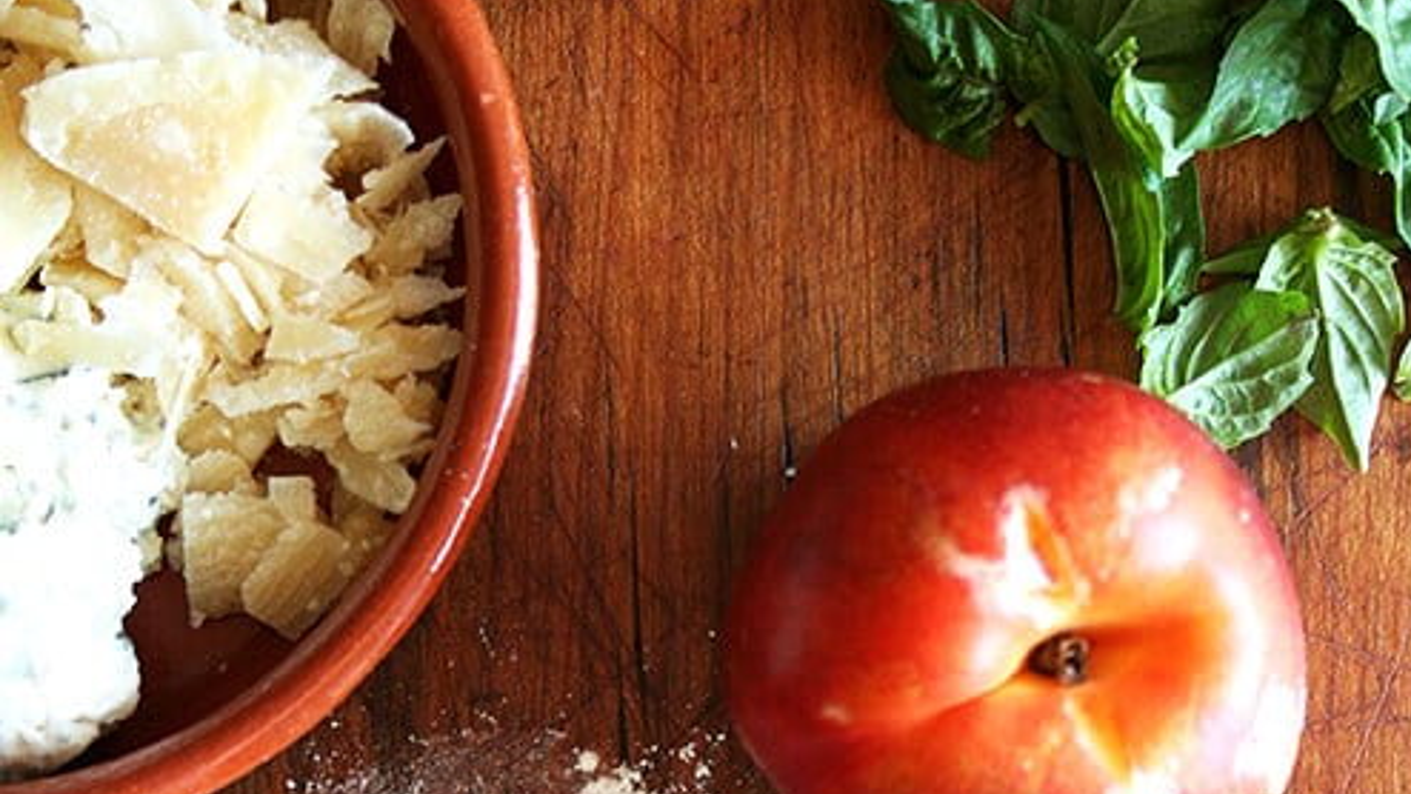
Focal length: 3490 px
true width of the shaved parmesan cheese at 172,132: 2 centimetres.
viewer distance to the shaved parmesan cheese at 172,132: 43 centimetres.
